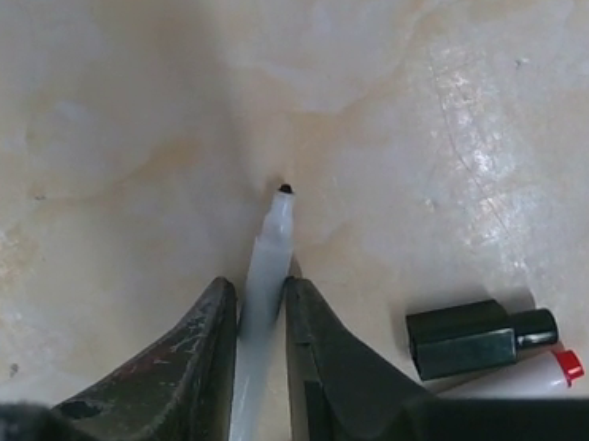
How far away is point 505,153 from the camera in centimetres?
14.6

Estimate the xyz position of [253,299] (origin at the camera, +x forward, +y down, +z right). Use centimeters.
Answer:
(15.2, 1.9, -1.0)

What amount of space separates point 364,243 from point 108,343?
69 millimetres

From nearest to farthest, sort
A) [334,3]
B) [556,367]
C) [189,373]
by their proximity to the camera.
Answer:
[189,373] < [334,3] < [556,367]

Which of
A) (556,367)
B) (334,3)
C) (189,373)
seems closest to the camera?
(189,373)

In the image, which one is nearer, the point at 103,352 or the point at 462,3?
the point at 462,3

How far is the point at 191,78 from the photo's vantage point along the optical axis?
139mm

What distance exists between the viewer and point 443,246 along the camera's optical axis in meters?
0.15

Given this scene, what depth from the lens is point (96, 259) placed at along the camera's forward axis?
5.90 inches

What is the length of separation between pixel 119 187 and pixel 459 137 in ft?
0.26

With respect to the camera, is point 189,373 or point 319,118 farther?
point 319,118

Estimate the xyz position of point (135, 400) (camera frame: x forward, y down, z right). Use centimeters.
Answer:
(7.7, 2.2, -2.0)

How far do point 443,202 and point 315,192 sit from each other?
31 mm

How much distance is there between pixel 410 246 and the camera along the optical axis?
0.15 meters

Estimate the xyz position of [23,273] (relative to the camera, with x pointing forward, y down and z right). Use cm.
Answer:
(15.0, 1.3, -6.6)

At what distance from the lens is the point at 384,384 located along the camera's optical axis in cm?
8.4

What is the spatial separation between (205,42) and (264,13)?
1.4 centimetres

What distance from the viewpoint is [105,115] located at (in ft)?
0.46

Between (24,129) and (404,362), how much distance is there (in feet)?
0.36

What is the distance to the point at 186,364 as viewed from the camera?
0.09 m

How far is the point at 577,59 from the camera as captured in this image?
14.1cm

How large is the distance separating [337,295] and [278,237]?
22mm

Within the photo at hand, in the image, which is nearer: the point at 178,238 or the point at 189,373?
the point at 189,373
